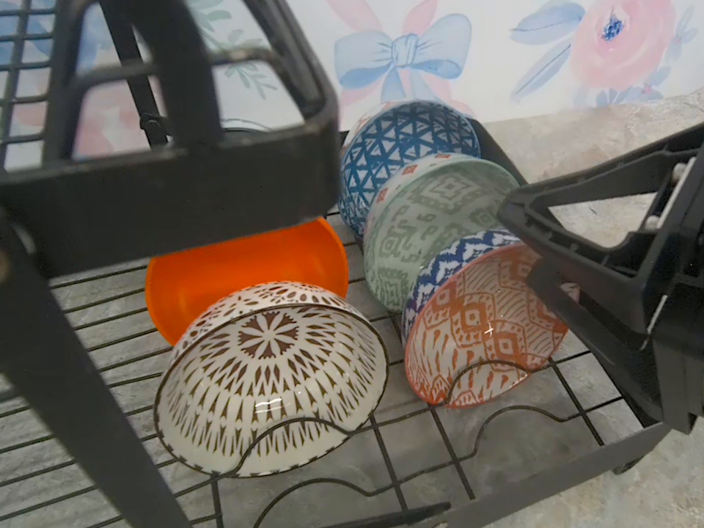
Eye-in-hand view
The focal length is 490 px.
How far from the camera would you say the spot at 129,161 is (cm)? 7.5 cm.
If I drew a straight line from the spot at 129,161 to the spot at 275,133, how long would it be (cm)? 2.0 cm.
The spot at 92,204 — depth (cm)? 7.7 cm.
